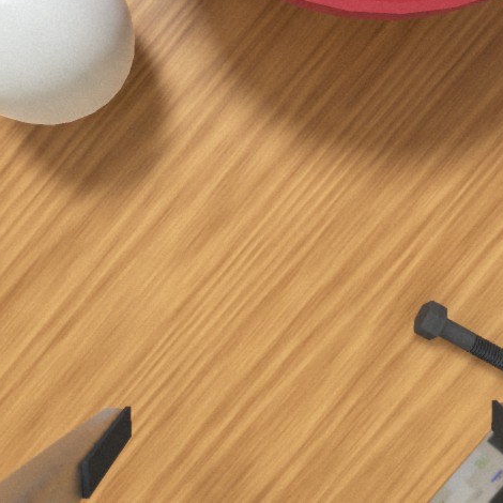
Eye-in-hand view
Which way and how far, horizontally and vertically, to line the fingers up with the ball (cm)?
Left: 8 cm and up: 10 cm
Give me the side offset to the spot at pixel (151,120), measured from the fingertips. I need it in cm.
Left: 6 cm
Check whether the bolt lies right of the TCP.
Yep
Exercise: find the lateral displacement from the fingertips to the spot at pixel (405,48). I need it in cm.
Right: 4 cm
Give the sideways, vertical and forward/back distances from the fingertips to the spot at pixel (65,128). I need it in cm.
Left: 9 cm, up: 8 cm and forward: 8 cm
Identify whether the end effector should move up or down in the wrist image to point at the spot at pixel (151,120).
Up
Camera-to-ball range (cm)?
16 cm
